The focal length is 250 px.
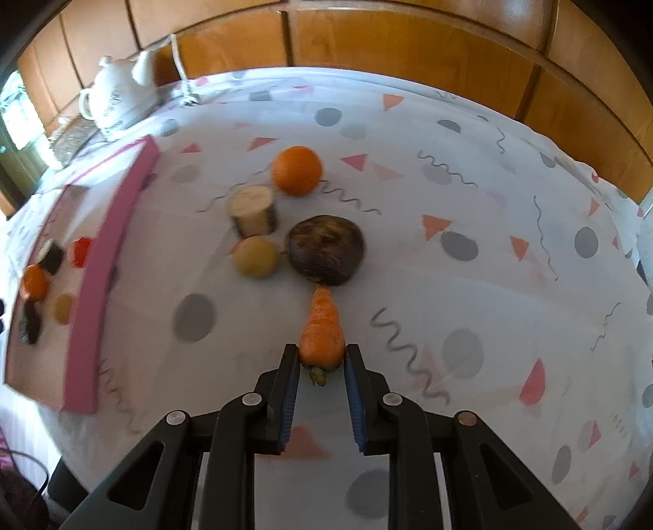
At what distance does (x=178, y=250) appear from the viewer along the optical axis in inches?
6.44

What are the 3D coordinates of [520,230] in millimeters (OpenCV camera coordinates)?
(179, -49, 170)

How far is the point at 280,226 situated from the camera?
0.563ft

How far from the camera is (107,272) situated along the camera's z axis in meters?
0.14

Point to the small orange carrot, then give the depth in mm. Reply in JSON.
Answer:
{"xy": [321, 330], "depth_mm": 113}

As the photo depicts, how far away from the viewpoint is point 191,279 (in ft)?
0.50

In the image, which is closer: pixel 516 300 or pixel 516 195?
pixel 516 300

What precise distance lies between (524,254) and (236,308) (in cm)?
22.3

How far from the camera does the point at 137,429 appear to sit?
103 millimetres

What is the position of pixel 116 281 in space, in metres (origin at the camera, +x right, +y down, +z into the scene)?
(-0.163, -0.002, 0.151)

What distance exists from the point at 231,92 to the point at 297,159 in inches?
12.27

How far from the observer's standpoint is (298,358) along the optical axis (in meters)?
0.11

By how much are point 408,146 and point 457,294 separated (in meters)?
0.17

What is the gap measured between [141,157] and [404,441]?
308 millimetres

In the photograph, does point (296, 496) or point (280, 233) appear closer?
point (296, 496)

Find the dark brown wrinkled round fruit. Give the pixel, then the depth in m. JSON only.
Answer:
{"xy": [325, 250], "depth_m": 0.136}

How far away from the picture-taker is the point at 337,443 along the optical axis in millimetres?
107

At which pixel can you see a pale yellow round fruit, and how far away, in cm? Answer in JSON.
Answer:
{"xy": [256, 256], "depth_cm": 14.0}

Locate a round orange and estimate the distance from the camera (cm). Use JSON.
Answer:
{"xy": [296, 169], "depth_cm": 16.3}

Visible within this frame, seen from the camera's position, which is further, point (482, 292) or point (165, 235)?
point (165, 235)

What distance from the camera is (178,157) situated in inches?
8.69
